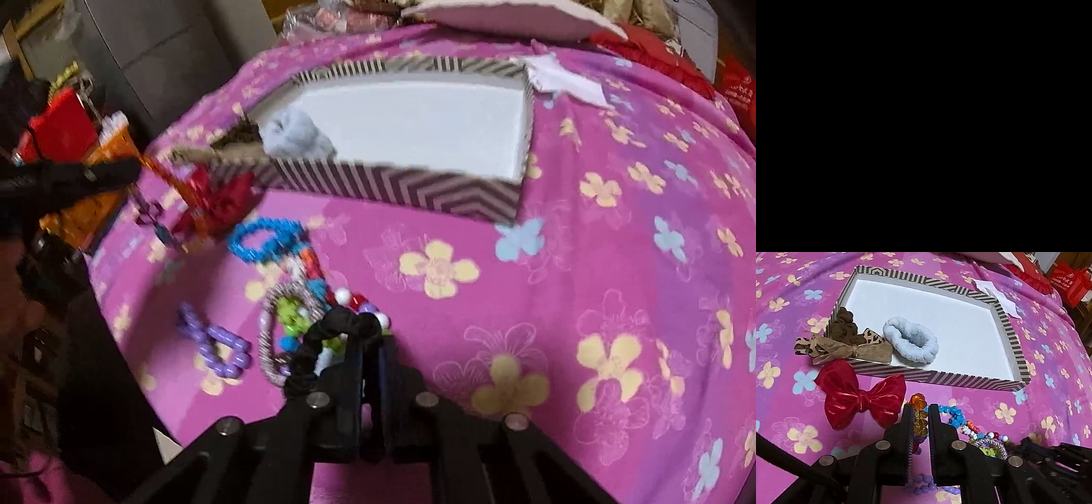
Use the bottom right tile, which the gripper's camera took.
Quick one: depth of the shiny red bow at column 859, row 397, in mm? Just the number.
202

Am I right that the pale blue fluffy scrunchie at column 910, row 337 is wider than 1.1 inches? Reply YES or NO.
YES

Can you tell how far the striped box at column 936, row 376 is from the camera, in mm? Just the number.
244

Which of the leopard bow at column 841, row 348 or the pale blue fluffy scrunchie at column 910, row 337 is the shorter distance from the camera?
leopard bow

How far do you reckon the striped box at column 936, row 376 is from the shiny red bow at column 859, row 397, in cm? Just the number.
10.4

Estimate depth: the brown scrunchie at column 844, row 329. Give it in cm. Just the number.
23.4

